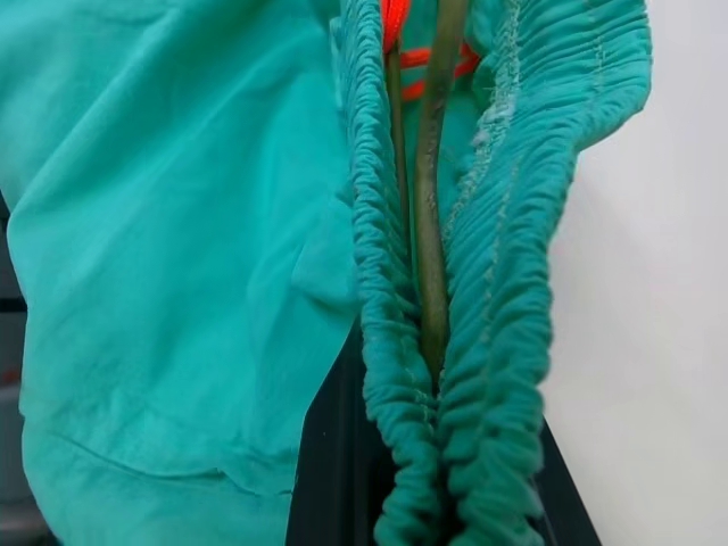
Compare the depth of the point at (321, 303) and the gathered waistband seen at (501, 226); which is closer to the camera? Answer in a sentence. The gathered waistband seen at (501, 226) is nearer.
the depth at the point at (209, 460) in millimeters? Tell me briefly. Approximately 114 mm.
What's the depth of the point at (261, 130) in this frame in millimeters? Answer in a sentence. I'd estimate 143 mm.
How far off is the point at (337, 371) from whoever took this picture in millimeters? Answer in a sentence. The point at (337, 371) sits about 64 mm away.
What depth does the camera see the point at (91, 152) at in millimeters? Tell me briefly. Close to 136 mm.
